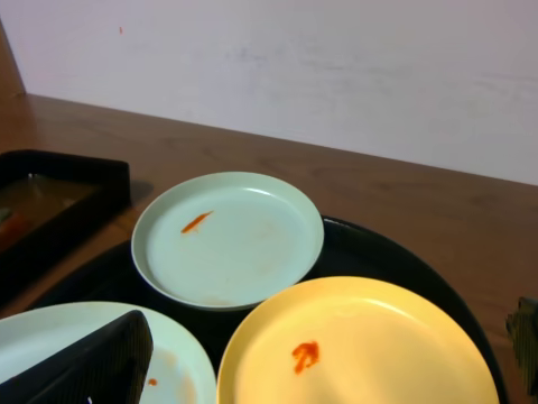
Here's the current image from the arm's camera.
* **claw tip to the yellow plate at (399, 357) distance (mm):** 209
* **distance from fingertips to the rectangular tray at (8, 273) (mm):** 355
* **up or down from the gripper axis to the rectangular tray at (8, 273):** down
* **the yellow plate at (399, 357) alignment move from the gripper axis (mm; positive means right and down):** (59, 152)
